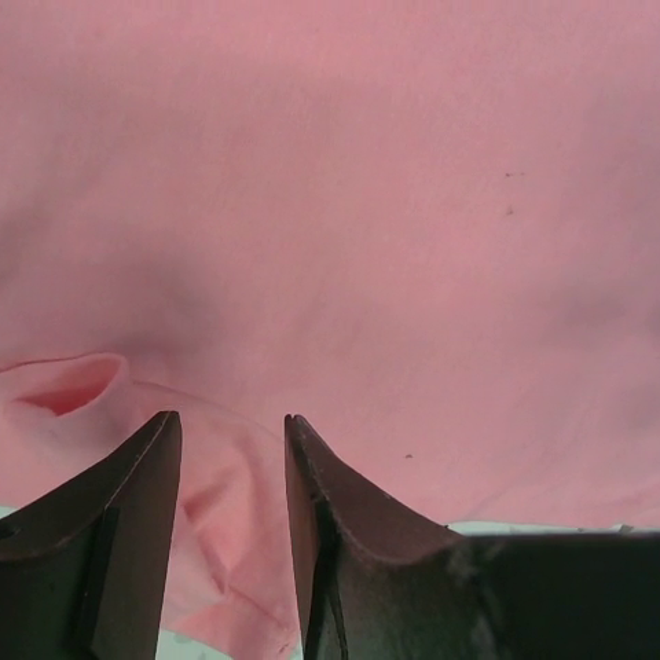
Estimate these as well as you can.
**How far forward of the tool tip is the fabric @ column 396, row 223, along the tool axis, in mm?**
68 mm

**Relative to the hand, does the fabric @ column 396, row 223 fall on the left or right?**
Right

